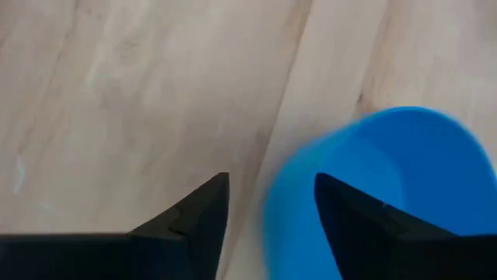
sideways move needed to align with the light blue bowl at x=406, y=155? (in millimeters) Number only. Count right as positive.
81
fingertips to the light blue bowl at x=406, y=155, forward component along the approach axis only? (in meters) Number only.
0.038
